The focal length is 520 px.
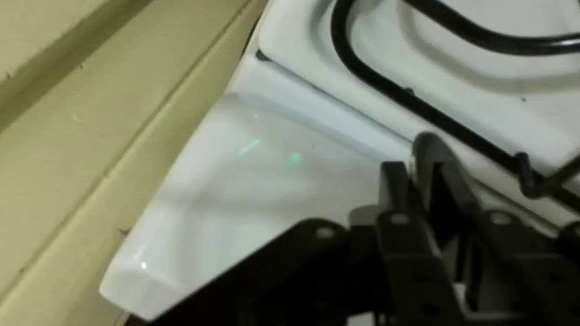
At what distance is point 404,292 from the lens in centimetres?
9.3

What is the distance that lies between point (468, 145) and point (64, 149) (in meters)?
0.212

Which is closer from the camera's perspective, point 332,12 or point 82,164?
point 332,12

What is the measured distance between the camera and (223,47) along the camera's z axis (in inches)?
15.90

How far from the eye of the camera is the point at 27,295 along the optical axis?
23.6 cm

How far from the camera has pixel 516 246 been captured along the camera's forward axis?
4.28 inches

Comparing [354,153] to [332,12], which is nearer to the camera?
[332,12]

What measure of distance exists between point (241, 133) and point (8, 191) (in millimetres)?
121

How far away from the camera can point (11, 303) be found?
0.232 m

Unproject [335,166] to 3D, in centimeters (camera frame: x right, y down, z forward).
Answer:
(2.1, 0.2, 24.1)

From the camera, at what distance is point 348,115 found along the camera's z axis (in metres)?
0.249

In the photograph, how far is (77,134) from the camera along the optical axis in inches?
11.79

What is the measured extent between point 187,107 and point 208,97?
0.068 ft

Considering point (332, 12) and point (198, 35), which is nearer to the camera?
point (332, 12)

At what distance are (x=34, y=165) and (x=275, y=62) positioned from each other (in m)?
0.137

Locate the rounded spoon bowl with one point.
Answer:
(429, 145)

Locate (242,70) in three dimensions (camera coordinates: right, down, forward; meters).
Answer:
(-0.023, -0.045, 0.252)

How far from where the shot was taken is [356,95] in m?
0.243
